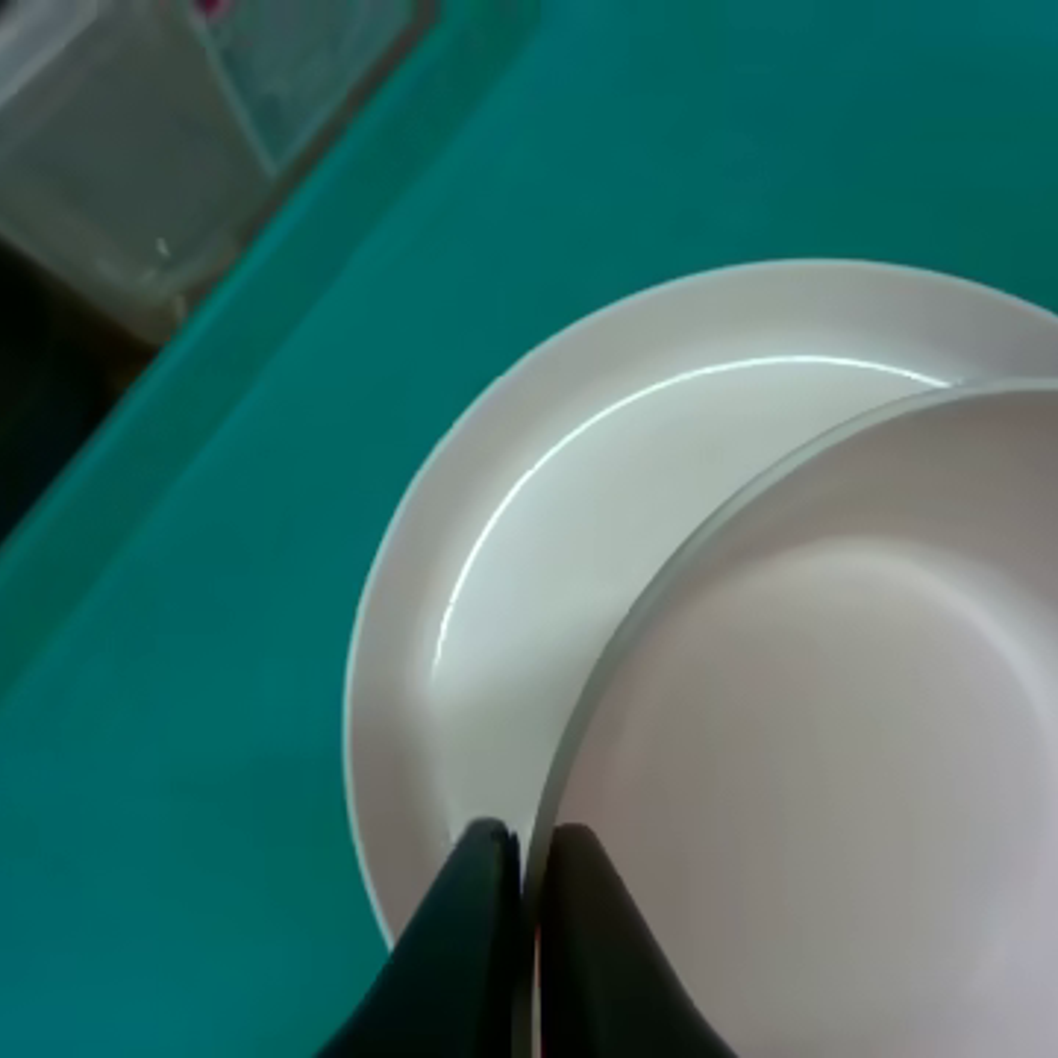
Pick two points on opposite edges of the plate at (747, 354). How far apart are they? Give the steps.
True size ≈ 15.6 cm
Opposite edges: (345, 729), (962, 283)
Size in pixels = √((962 − 345)² + (729 − 283)²) = 761 px
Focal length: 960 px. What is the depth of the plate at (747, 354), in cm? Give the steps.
Depth = focal length × true size / size in pixels = 960 × 15.6 / 761 = 19.7 cm
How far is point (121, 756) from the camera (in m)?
0.211
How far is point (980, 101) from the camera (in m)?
0.239
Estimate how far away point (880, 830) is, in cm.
13.0
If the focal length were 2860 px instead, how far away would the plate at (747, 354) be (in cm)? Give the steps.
Depth = focal length × true size / size in pixels = 2860 × 15.6 / 761 = 58.6 cm
